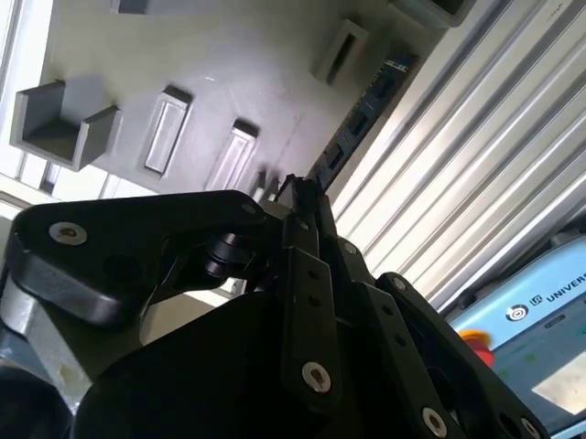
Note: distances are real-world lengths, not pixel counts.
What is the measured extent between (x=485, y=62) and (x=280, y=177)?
15.3 centimetres

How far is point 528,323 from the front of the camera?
0.297 meters

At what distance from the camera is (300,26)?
21.2 centimetres

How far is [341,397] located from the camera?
6.2 centimetres

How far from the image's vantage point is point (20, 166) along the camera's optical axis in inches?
10.15

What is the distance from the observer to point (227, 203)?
0.108 m

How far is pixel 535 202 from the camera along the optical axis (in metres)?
0.280

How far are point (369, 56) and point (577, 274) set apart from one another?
0.752 feet

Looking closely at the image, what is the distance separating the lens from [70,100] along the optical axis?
0.230m

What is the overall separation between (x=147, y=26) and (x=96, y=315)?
0.201 m

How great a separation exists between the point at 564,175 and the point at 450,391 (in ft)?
0.841

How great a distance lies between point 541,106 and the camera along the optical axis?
0.244 meters

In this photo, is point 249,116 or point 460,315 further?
point 460,315

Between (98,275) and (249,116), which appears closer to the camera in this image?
(98,275)

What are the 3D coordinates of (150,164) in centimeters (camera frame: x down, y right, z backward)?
(-3.7, -9.7, -24.7)

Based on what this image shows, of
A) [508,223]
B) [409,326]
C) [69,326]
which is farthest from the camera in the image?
[508,223]

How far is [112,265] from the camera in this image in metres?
0.070

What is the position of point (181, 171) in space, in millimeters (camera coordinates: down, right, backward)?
(-33, -77, -253)

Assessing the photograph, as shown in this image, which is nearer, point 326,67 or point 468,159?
point 326,67

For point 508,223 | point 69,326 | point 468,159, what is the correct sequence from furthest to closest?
point 508,223 → point 468,159 → point 69,326

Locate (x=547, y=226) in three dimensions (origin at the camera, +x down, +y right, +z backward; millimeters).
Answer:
(6, 207, -291)

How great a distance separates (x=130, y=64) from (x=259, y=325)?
0.205 m

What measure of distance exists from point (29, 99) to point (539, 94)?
314 mm
